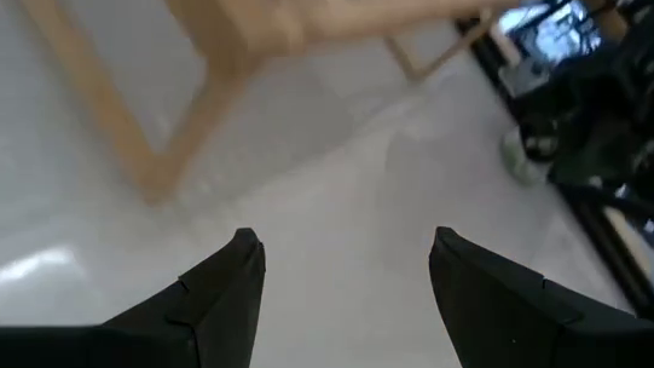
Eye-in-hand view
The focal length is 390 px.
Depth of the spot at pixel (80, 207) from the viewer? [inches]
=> 9.4
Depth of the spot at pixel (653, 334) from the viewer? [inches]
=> 1.8
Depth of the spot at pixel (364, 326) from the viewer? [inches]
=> 12.9
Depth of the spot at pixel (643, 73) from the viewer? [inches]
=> 15.5
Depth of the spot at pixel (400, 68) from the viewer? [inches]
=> 20.3
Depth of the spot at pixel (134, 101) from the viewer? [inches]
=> 11.3
